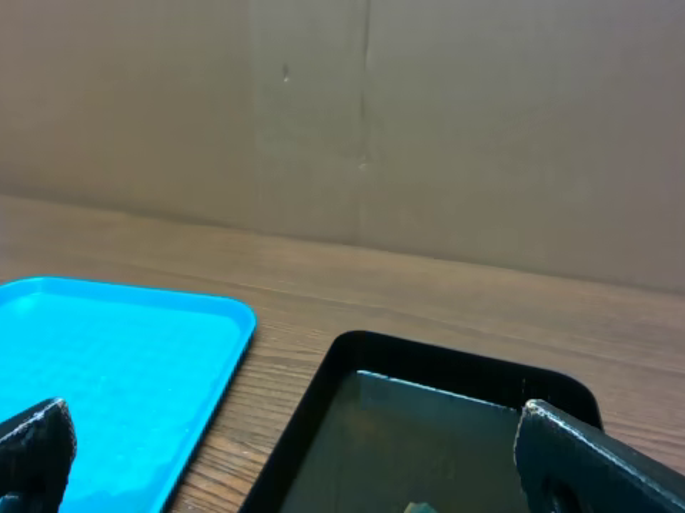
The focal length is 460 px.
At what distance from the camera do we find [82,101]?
68.7cm

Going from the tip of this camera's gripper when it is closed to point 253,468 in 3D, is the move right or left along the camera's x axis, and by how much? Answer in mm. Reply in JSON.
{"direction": "left", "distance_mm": 50}

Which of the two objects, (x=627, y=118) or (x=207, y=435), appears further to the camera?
(x=627, y=118)

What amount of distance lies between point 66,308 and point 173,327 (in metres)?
0.128

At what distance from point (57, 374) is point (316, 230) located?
38.7cm

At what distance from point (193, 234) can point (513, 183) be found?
439 millimetres

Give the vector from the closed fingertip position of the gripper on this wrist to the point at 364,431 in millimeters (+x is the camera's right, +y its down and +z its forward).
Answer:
(25, 91, 242)

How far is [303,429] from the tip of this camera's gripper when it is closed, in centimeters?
23.0

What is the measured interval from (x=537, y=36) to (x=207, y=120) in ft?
1.370

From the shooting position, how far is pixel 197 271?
56.2cm

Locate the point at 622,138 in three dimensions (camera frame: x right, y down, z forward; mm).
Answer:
(296, -125, 523)

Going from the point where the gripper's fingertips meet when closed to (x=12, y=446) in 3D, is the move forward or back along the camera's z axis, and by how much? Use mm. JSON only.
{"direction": "back", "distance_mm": 25}

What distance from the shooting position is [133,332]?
0.429m

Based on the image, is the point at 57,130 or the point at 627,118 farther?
the point at 57,130

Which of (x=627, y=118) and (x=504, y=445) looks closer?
(x=504, y=445)

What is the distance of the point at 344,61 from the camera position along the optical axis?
56.1cm

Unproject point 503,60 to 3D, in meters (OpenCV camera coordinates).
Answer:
(0.172, -0.213, 0.519)

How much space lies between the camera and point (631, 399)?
0.396 meters

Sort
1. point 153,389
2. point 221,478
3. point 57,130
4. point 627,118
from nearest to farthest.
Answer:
point 221,478 < point 153,389 < point 627,118 < point 57,130

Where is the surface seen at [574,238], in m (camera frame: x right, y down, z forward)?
(0.273, -0.021, 0.580)

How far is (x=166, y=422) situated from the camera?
13.03 inches

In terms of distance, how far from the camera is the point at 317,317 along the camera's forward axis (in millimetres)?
483

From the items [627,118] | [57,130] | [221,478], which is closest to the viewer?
[221,478]

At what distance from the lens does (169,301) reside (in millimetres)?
474

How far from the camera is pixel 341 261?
1.993 ft

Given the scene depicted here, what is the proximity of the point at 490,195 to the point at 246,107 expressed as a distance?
1.103 feet

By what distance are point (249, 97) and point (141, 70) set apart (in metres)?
0.173
